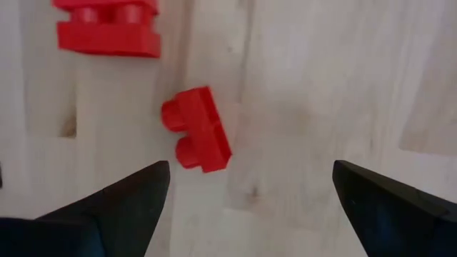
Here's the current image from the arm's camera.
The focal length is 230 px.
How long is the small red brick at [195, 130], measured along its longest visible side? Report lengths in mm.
Approx. 62 millimeters.
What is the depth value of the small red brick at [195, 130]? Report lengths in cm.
Approx. 16.9 centimeters.
